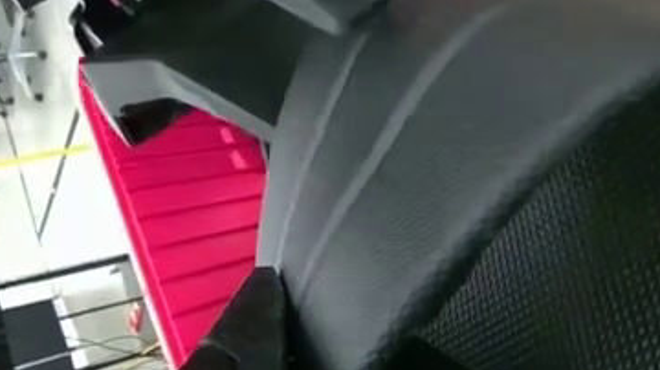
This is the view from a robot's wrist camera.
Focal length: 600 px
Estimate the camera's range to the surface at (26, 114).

It's roughly 176.0 in from the lens.

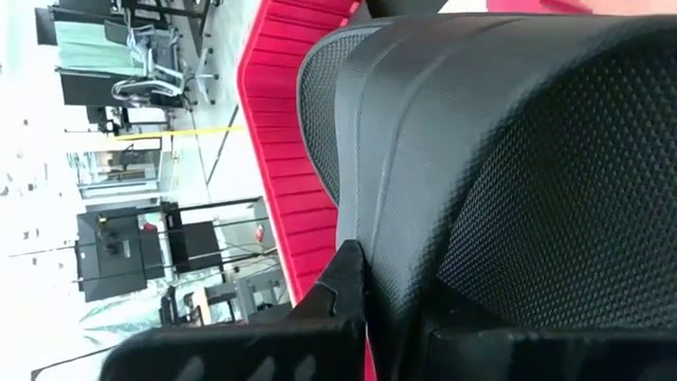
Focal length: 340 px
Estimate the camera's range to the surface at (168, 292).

It's roughly 107.3 in from the lens.

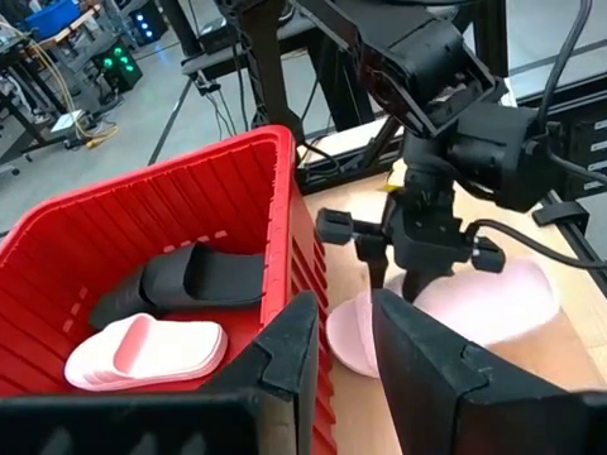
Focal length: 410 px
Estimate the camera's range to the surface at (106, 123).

It's roughly 163.2 in from the lens.

